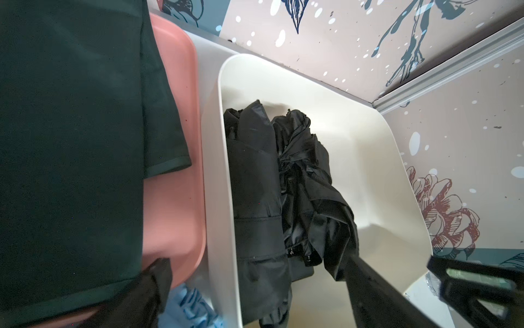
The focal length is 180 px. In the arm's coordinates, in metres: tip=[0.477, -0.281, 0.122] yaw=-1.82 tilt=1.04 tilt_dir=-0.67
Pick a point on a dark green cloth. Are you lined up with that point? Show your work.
Dark green cloth: pixel (71, 141)
Going straight down, the gripper lands at: (228, 261)
Error right in the picture ≈ -0.109 m
Error up in the picture ≈ 0.076 m
Picture right, in the arm's axes = (cos(yaw), sin(yaw)) = (cos(-1.82), sin(-1.82)) = (-0.247, -0.969)
Picture up, in the arm's axes = (-sin(yaw), cos(yaw)) = (0.969, -0.247)
Move = error right · picture right + error up · picture up = -0.109 · (-0.247, -0.969) + 0.076 · (0.969, -0.247) = (0.101, 0.087) m
Target = tip + move = (0.477, -0.281) + (0.101, 0.087) = (0.578, -0.194) m
Distance to move = √(0.101² + 0.087²) = 0.133 m
Lined up (within 0.02 m)? 0.133 ≥ 0.02, so no
